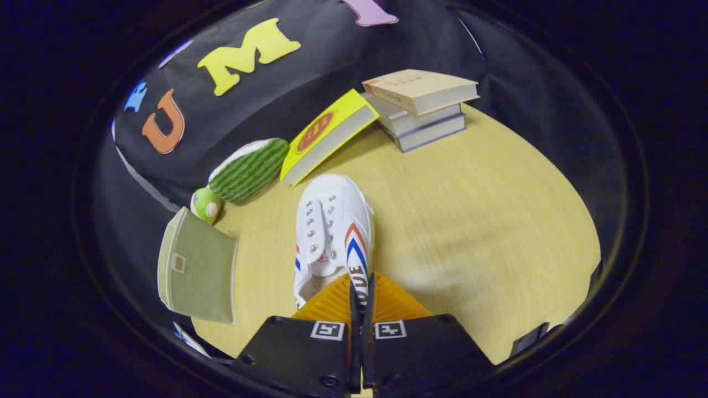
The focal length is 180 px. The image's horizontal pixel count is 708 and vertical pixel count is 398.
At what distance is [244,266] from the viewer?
0.992 ft

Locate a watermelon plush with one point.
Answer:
(249,168)

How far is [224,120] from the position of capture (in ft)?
1.53

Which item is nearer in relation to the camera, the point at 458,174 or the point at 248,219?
the point at 458,174

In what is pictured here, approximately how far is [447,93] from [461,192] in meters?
0.20

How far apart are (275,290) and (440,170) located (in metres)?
0.37

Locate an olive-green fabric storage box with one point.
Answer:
(196, 271)

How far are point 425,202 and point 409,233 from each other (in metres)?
0.06

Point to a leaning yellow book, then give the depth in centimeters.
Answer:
[326,135], 32.1 centimeters

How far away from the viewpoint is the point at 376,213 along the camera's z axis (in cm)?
27.6

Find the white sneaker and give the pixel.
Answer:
[331,232]

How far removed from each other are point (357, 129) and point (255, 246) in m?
0.35

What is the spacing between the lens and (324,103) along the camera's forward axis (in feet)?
1.77

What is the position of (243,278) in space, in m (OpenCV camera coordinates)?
(-0.246, 0.188, 0.281)

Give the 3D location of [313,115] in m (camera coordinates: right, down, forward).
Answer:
(-0.167, -0.357, 0.566)

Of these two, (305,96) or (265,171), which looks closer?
(265,171)

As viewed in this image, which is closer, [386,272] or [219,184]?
[386,272]

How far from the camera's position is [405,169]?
1.019ft

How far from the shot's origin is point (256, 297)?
24.0cm

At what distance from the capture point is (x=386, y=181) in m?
0.31

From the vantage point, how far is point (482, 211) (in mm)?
208
